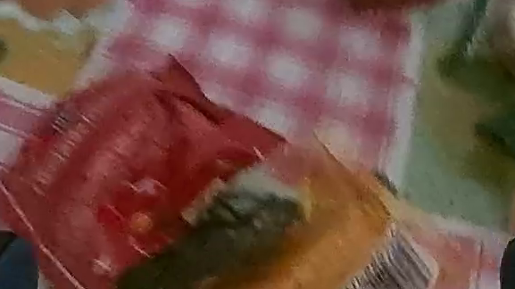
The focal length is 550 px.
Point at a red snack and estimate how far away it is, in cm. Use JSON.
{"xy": [112, 169], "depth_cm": 15.5}
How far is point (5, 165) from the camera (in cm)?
18.6
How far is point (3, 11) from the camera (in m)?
0.223
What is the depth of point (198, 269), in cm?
17.6
